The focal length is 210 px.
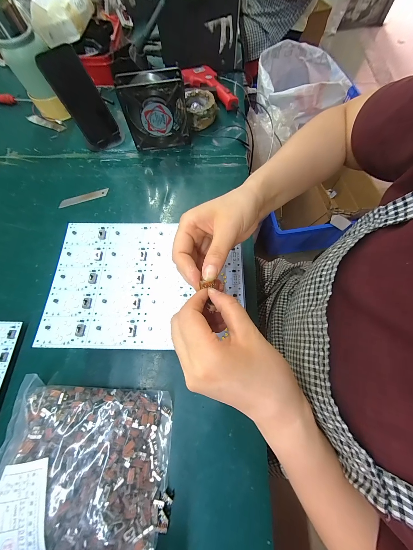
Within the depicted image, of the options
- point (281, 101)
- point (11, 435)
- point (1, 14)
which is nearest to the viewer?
point (11, 435)

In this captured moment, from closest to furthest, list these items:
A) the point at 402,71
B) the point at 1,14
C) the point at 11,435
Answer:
the point at 11,435, the point at 1,14, the point at 402,71

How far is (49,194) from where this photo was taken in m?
0.425

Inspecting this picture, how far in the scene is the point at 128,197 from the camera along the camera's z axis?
16.44 inches

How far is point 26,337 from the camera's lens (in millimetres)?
324

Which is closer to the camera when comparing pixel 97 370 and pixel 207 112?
pixel 97 370

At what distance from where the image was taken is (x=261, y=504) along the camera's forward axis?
0.799ft

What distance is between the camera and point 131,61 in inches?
18.53

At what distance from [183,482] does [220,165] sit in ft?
1.722

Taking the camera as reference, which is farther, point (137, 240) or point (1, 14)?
point (1, 14)

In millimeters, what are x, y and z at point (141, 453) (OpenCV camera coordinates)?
(-80, 219, 257)

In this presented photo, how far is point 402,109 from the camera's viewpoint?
0.198m

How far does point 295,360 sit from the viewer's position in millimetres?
210

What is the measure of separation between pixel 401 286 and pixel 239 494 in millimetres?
289

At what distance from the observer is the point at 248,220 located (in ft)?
0.656

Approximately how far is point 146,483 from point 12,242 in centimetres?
44.5

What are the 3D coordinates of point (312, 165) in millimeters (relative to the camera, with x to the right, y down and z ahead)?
(131, -136, 257)

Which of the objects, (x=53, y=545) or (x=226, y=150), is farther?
(x=226, y=150)

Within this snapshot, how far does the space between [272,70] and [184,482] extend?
1437 mm

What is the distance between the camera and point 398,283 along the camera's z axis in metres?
0.162

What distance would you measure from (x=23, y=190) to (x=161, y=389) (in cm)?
47.5

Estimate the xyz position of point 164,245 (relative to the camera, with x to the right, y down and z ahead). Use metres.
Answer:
(-0.057, -0.040, 0.281)

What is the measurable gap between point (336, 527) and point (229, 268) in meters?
0.257
